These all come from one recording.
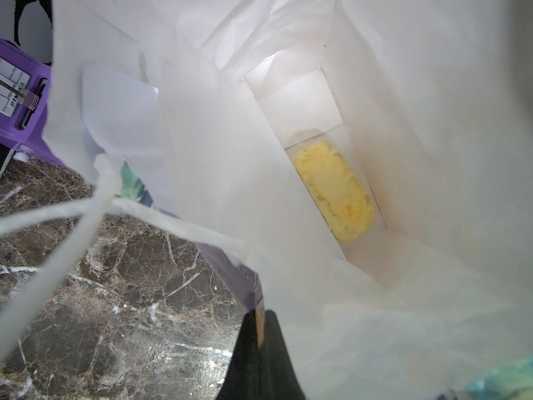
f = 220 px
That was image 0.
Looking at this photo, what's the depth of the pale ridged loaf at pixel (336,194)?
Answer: 19.9 cm
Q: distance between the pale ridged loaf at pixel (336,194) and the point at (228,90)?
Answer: 11.9 cm
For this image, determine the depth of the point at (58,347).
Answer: 24.0 cm
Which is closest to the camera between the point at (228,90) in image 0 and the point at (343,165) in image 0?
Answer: The point at (228,90) in image 0
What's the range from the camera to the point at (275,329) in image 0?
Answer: 8.0 cm
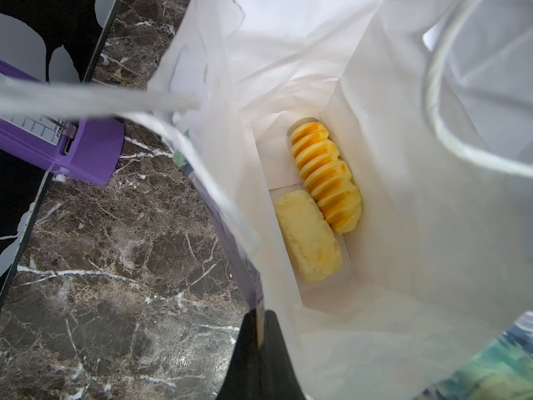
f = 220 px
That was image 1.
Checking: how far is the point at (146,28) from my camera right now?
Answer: 36.9 cm
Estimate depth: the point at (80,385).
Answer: 27.9 cm
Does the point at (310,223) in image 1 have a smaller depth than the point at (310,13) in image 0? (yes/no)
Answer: No
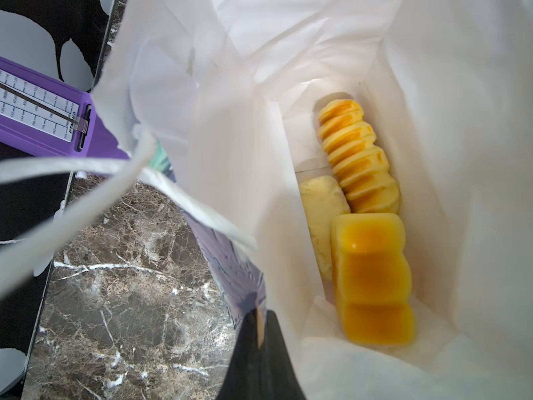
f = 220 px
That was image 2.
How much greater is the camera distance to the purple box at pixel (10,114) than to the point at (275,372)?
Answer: 13.0 cm
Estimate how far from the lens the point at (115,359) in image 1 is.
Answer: 28.7 cm
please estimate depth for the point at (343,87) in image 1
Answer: 25.3 cm
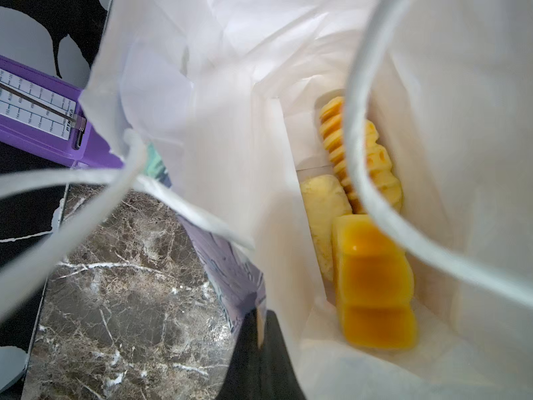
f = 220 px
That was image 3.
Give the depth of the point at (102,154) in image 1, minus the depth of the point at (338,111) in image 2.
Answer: 6.5 cm
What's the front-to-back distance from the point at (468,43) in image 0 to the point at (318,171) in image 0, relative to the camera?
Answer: 10.2 cm
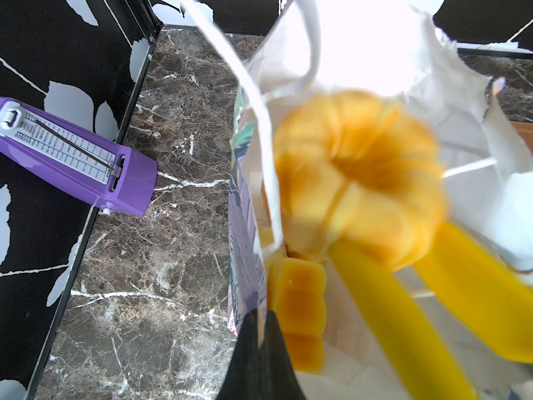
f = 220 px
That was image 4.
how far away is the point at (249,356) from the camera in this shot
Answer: 7.0 cm
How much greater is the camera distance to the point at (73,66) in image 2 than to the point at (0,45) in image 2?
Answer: 9.1 cm
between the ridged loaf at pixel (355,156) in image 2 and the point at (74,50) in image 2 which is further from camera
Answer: The point at (74,50) in image 2
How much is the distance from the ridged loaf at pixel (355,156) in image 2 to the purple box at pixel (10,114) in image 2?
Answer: 33.1 cm
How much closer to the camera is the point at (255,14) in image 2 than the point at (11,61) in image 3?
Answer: 6.5 cm
